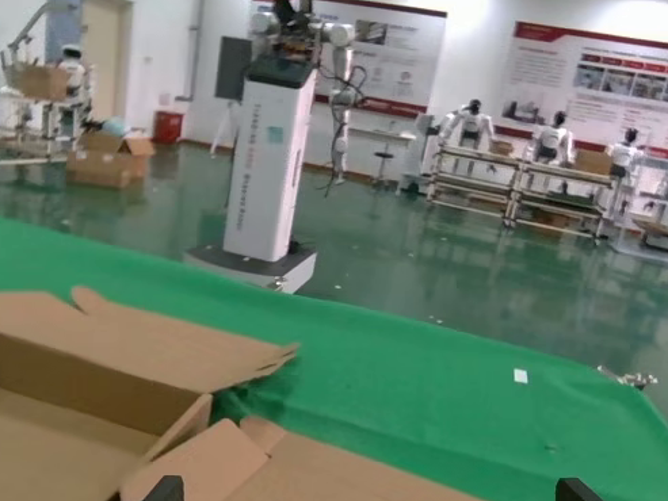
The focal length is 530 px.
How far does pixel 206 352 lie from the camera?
587 mm

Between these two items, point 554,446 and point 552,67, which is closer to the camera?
point 554,446

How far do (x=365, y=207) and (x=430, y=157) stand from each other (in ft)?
4.073

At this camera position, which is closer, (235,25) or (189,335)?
(189,335)

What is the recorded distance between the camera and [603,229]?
18.246 ft

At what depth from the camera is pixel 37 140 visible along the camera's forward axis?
5.264m

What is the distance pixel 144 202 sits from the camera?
451.1cm

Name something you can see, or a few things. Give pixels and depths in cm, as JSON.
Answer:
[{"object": "raised lid", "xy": [367, 497], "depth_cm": 40.5}]

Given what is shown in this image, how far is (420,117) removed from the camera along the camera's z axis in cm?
636.1

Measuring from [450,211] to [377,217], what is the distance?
1088mm

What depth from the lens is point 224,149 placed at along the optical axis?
7.232m

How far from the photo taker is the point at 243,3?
6.799 metres

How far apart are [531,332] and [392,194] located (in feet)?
11.482

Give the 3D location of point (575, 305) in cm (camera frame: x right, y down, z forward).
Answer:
(163.1, 37.2, 358.0)

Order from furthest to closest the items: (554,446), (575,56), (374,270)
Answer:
(575,56)
(374,270)
(554,446)

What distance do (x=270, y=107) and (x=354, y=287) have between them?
4.165 ft

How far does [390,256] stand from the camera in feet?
13.202

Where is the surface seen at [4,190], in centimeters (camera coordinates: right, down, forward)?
(-265.5, -48.6, 424.0)
